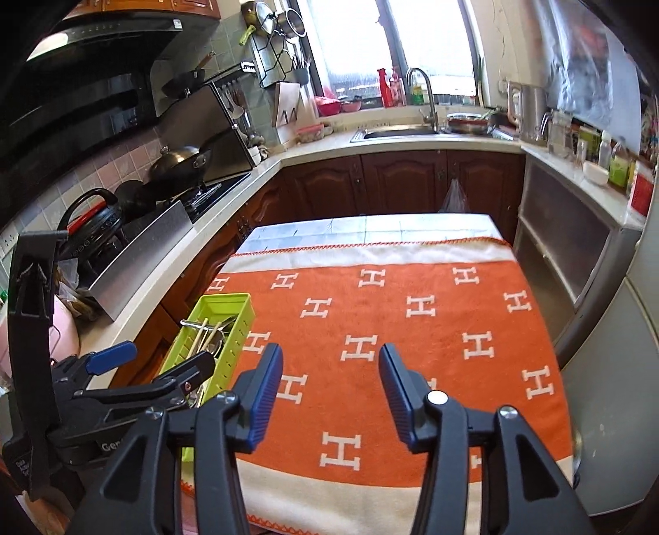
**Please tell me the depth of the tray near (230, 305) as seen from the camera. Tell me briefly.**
Around 44.7cm.

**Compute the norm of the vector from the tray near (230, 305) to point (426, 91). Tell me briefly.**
Best guess: 152.3cm.

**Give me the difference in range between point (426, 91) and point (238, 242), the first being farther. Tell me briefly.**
30.3cm more distance.

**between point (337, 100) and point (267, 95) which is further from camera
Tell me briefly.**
Farther: point (337, 100)

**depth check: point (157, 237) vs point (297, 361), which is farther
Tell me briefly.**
Point (157, 237) is further.

